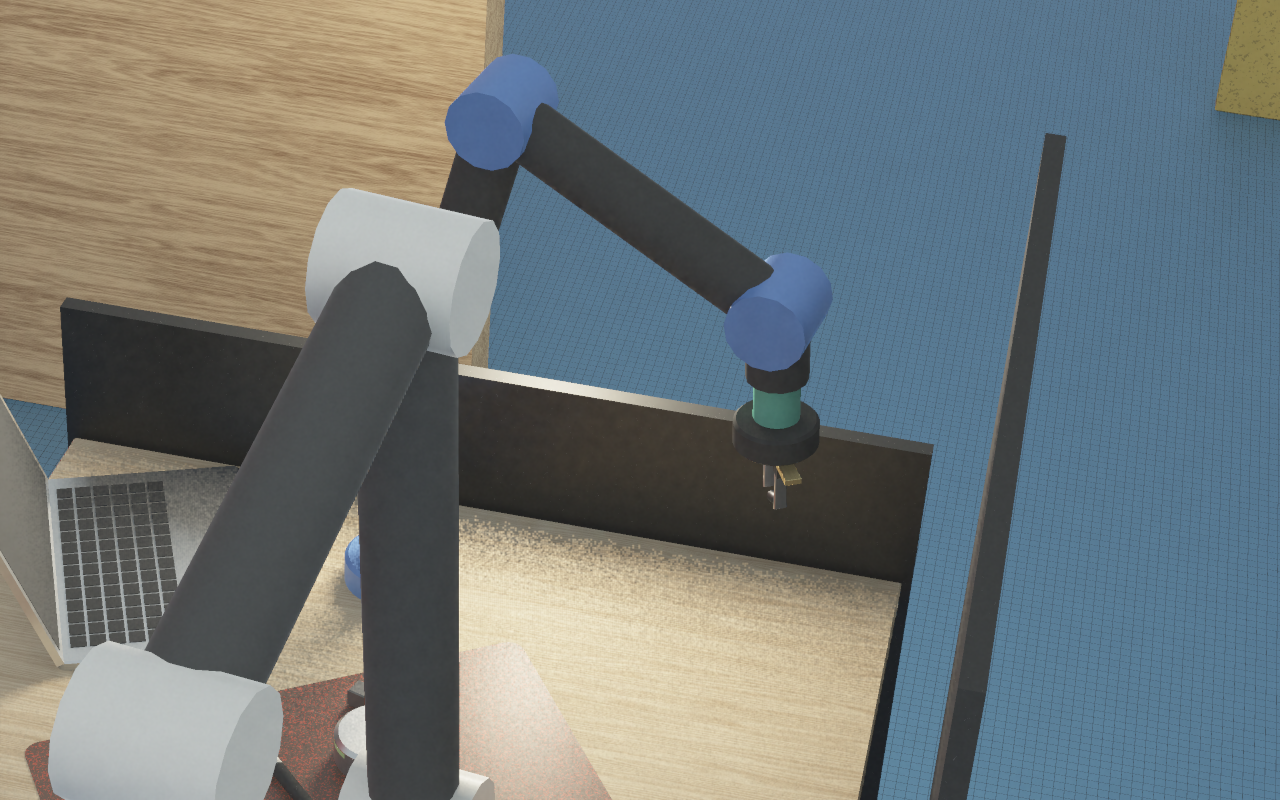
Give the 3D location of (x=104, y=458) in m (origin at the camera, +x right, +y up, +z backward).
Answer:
(-0.580, -0.063, -2.978)

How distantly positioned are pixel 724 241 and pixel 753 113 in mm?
2975

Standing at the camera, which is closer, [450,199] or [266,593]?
[266,593]

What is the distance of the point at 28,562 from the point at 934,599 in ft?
5.990

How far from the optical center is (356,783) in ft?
7.662

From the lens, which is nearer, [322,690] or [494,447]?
[322,690]

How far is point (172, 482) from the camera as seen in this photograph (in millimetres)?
2931

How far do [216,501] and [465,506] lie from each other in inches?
10.40

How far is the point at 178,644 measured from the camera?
5.624ft

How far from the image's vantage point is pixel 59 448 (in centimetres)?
434.1

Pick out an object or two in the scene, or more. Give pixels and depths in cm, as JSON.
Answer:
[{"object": "laptop", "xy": [98, 545], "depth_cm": 283.3}]

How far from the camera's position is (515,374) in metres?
2.874

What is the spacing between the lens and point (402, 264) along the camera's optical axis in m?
1.942

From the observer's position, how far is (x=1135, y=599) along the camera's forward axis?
4214 millimetres

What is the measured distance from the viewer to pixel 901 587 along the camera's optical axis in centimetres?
290.5

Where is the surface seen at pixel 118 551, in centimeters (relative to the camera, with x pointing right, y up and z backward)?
(-53.6, -15.6, -282.8)

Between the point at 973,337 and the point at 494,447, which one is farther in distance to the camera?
the point at 973,337

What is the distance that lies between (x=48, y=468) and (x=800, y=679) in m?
1.893
